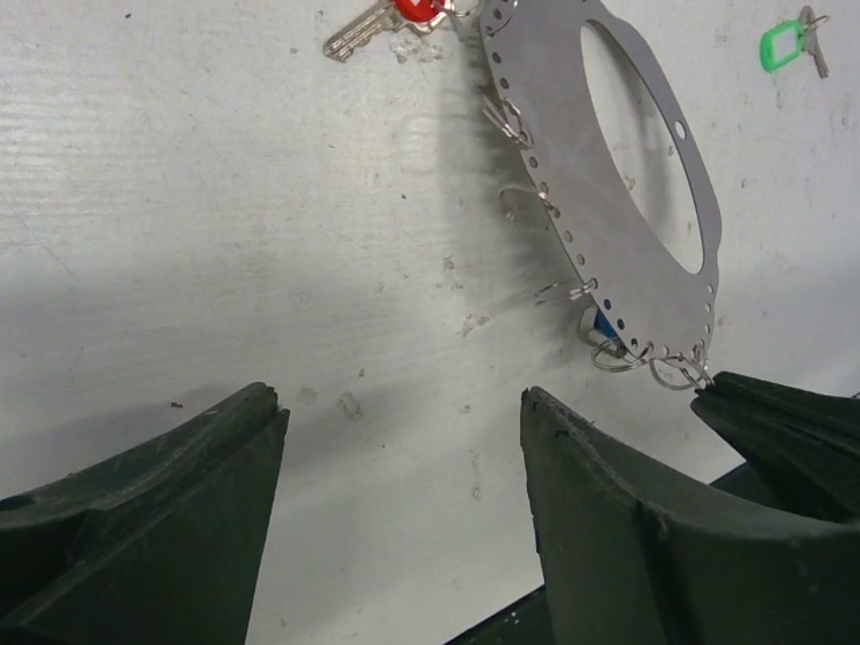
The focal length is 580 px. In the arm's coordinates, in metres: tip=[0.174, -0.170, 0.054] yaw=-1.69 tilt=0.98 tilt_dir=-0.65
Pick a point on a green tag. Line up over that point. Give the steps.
Green tag: at (782, 40)
Where the gripper would land: (314, 371)
Offset right in the image ≈ 0.304 m
Offset up in the image ≈ 0.172 m
Image right, in the arm's axes = (cos(yaw), sin(yaw)) = (cos(-1.69), sin(-1.69)) = (-0.119, -0.993)
Image up, in the arm's axes = (-sin(yaw), cos(yaw)) = (0.993, -0.119)
Move = offset right × image right + offset up × image up = 0.304 × (-0.119, -0.993) + 0.172 × (0.993, -0.119) = (0.135, -0.322) m
New position = tip + move = (0.174, -0.170) + (0.135, -0.322) = (0.309, -0.492) m
Length of the move = √(0.135² + (-0.322)²) = 0.349 m
Lined up already (within 0.02 m)? 0.349 ≥ 0.02, so no
